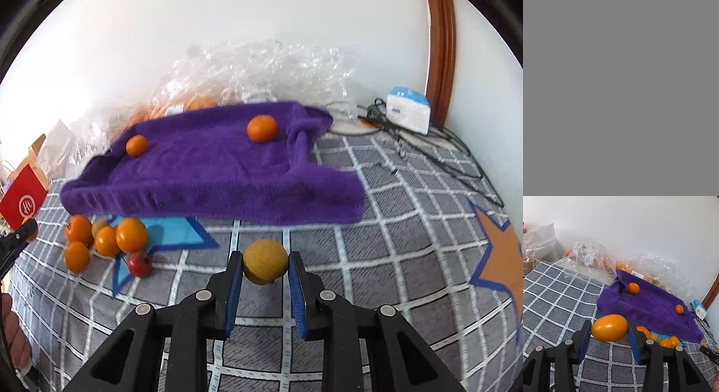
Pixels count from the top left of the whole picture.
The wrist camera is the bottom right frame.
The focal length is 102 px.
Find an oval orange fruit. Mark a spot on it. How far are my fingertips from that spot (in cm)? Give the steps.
Where the fingertips would meet: pixel (608, 322), depth ≈ 13.1 cm
Oval orange fruit: pixel (609, 328), depth ≈ 9.9 cm
Forward = object depth - fingertip depth = 9.9 - 13.1 = -3.2 cm
Right of the fingertips ≈ 0.1 cm
Down from the fingertips ≈ -0.3 cm
Straight-line distance = √(forward² + right² + down²) = √((-3.2)² + 0.1² + (-0.3)²) = 3.2 cm
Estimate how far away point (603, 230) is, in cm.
43.6
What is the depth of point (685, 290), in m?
0.45
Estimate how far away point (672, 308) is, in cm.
35.5
